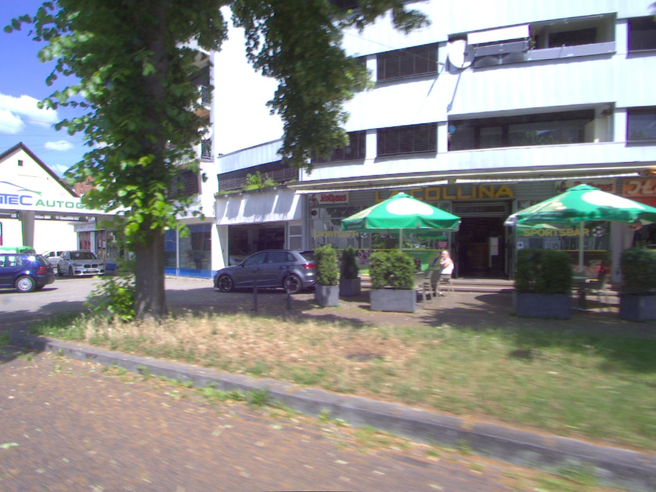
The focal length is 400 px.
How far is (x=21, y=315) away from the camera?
9.26m

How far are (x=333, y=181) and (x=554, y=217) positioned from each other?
727 centimetres

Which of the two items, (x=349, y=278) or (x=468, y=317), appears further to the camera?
(x=349, y=278)

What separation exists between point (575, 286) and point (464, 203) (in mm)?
6701

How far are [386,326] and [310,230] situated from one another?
339 inches

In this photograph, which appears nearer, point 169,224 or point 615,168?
point 169,224

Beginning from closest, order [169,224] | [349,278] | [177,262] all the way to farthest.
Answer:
[169,224], [349,278], [177,262]

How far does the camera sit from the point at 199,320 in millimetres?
6236

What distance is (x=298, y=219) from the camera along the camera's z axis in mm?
16222

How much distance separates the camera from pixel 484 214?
574 inches

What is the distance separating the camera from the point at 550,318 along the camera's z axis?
8.35 meters

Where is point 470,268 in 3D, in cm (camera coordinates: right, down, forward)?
(584, 89, 1680)

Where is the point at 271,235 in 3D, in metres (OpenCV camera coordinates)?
(-4.47, -0.83, 31.55)

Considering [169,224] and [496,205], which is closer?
[169,224]

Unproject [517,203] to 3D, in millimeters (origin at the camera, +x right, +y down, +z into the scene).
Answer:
(6175, -1318, 13472)

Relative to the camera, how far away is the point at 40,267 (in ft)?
47.7

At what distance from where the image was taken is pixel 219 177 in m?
20.2

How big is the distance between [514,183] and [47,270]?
1673cm

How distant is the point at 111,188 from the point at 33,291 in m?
11.7

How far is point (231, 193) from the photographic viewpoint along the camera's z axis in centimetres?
1887

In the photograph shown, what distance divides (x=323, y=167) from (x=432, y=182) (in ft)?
14.6

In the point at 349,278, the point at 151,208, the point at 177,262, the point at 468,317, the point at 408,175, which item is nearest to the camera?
the point at 151,208

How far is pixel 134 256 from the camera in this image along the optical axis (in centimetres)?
651
